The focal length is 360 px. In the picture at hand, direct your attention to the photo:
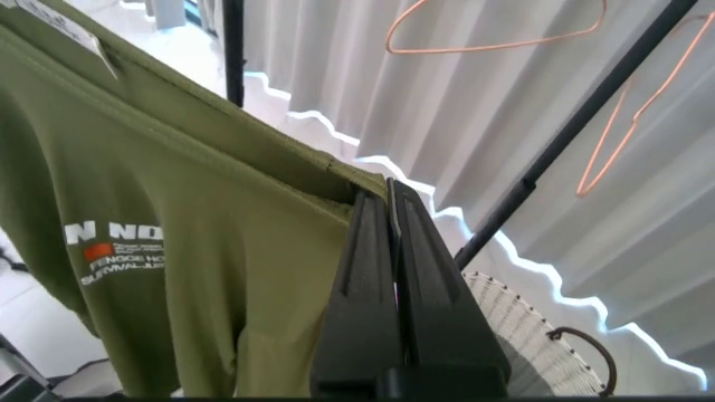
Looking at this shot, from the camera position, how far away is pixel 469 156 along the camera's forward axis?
134.0 cm

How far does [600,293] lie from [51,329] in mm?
1778

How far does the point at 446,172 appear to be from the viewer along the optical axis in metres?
1.483

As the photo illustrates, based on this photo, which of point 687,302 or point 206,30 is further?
point 206,30

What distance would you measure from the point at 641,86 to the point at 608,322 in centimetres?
88.2

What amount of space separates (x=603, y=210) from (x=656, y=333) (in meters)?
0.546

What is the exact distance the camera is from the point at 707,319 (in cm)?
117.0

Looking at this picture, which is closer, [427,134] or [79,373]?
[79,373]

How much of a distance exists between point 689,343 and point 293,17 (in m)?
1.939

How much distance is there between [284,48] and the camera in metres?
1.642

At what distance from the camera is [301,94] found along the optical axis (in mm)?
1687

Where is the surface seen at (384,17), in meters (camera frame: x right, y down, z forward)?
(0.111, -0.661, 1.289)

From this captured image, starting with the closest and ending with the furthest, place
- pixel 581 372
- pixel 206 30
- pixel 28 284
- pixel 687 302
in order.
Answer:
pixel 581 372
pixel 28 284
pixel 687 302
pixel 206 30

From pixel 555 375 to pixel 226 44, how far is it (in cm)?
107.2

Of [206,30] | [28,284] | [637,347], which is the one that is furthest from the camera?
[206,30]

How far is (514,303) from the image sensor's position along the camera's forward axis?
822 mm

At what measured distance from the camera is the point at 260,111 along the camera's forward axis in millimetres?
1703

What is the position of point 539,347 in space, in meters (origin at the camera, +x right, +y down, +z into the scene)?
(0.418, 0.330, 0.809)

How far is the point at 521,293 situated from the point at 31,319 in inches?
61.50

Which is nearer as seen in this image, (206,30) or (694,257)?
(694,257)

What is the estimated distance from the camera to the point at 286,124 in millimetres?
1686

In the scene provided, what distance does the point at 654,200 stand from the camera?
42.51 inches

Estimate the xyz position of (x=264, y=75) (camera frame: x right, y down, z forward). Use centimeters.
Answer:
(-45.6, -64.3, 183.7)
